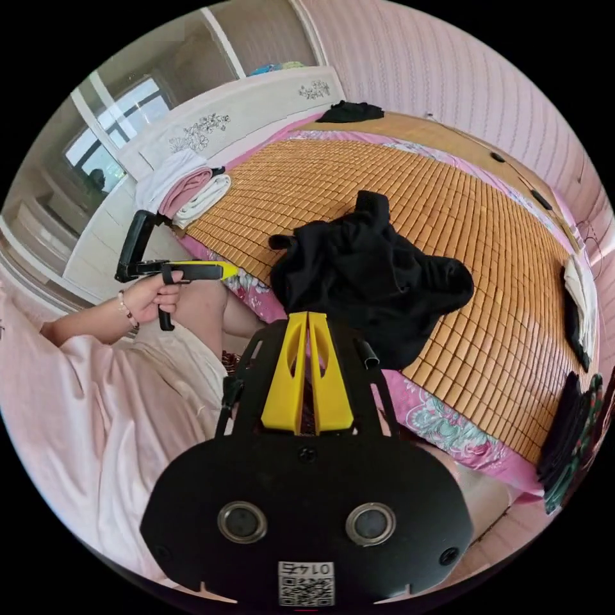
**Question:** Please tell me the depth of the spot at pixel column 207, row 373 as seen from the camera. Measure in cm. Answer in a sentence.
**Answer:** From the lens, the spot at pixel column 207, row 373 is about 28.8 cm away.

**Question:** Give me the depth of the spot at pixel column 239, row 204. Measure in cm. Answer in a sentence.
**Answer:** The distance between the lens and the spot at pixel column 239, row 204 is 54.1 cm.

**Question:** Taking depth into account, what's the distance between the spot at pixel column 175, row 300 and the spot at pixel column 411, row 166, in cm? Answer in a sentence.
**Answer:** The distance from the spot at pixel column 175, row 300 to the spot at pixel column 411, row 166 is 79.5 cm.

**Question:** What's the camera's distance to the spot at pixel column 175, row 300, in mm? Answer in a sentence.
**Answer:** Looking through the camera, the spot at pixel column 175, row 300 is about 260 mm away.

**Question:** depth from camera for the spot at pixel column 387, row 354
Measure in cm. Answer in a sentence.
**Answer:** From the viewpoint of this photo, the spot at pixel column 387, row 354 is 26.9 cm away.

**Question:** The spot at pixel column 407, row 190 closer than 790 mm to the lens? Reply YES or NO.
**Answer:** YES

